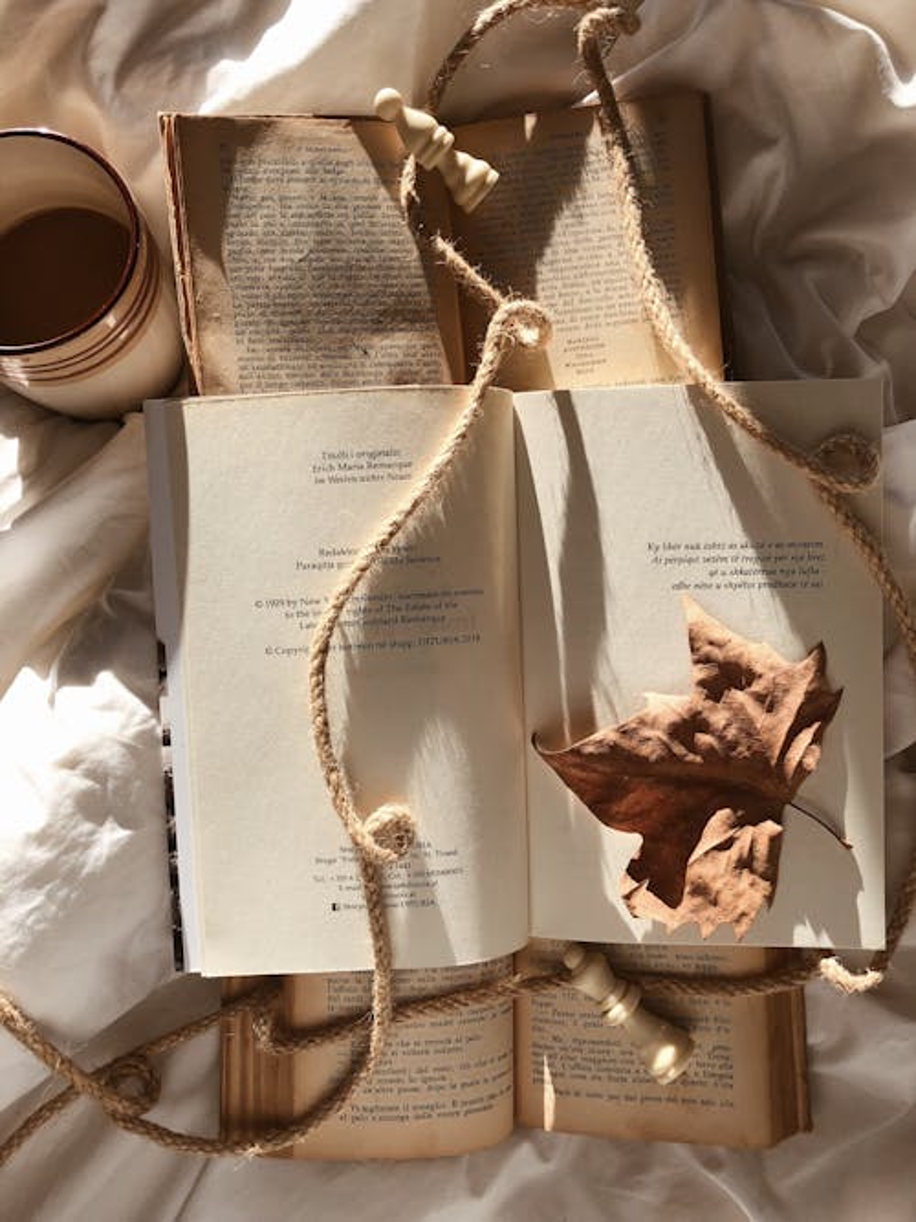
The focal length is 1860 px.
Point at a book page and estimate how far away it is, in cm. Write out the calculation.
Pixel: (383, 673)
Endpoints: (317, 398), (367, 964)
Apparent size = sqrt((367 - 317)**2 + (964 - 398)**2) = 568 px
Actual size ~ 20.3 cm
Distance from the camera = focal length * actual size / apparent size = 1860 * 20.3 / 568 = 66.5 cm
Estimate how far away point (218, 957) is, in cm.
67.4
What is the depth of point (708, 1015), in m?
0.704
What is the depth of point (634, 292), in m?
0.687
